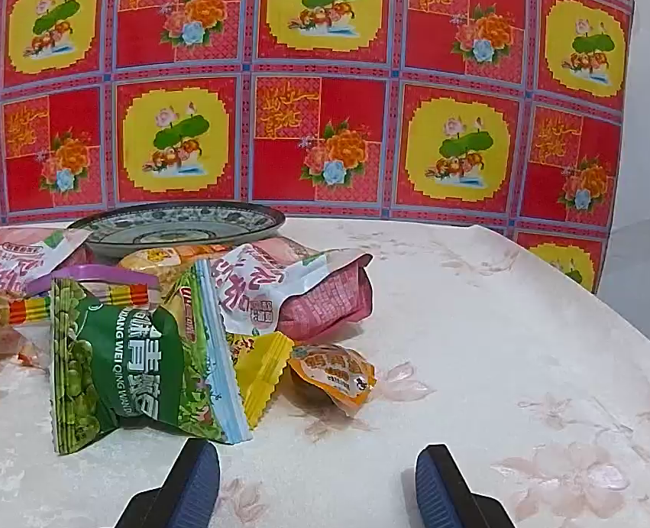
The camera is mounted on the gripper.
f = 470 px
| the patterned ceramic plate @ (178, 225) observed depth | 40.3 centimeters |
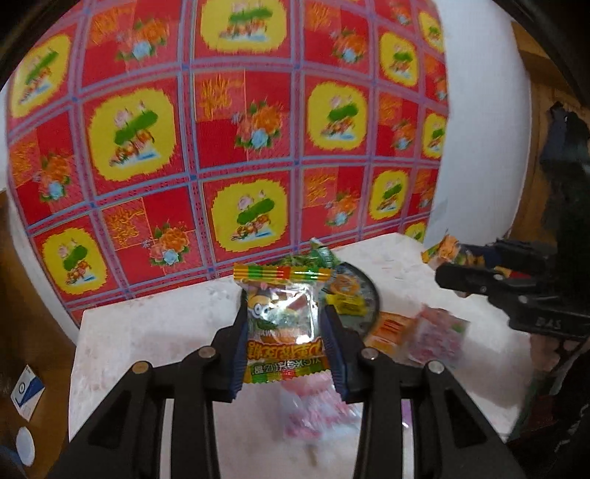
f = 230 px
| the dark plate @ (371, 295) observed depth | 27.5 centimeters |
